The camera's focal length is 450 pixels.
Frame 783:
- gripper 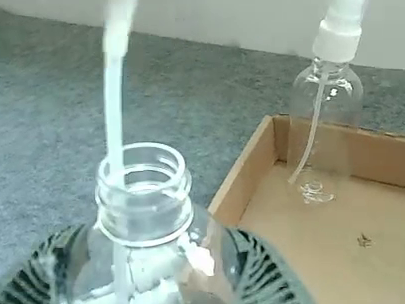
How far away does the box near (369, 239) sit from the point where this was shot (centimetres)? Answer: around 28.6 cm
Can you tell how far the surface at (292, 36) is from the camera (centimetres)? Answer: around 46.3 cm
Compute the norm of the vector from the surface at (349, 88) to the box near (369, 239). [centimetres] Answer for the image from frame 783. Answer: around 9.5 cm
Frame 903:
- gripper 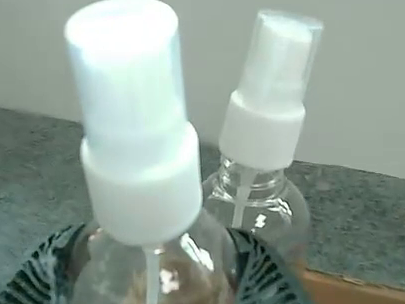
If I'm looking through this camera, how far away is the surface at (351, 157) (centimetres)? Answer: around 33.1 cm
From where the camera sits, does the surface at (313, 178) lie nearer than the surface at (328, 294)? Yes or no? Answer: no
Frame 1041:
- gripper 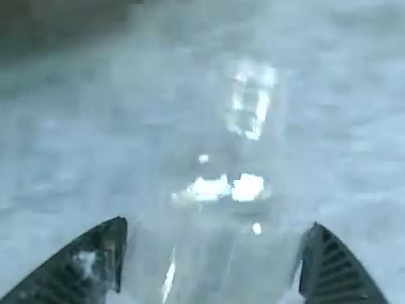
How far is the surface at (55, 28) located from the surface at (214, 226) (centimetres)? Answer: around 7.0 cm
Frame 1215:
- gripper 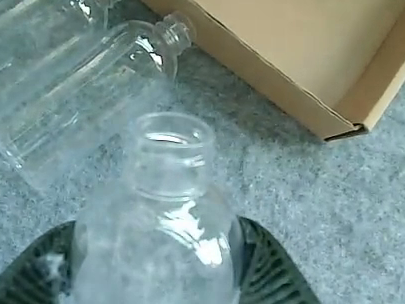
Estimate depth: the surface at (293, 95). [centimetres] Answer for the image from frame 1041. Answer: around 12.0 cm
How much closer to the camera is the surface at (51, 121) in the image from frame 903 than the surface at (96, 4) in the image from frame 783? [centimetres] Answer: 15.5 cm
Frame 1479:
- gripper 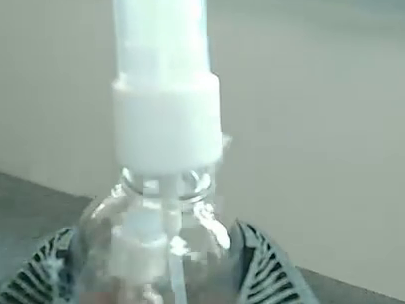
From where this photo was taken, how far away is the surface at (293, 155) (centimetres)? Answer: around 39.3 cm
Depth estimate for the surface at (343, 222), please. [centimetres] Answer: around 39.5 cm
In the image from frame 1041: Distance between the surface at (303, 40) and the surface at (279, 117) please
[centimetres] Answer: around 2.1 cm
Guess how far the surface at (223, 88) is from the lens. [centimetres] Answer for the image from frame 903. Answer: around 33.9 cm
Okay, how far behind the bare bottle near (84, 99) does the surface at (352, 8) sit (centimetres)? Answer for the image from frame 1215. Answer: around 4.2 cm
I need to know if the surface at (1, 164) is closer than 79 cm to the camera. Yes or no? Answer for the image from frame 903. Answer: yes
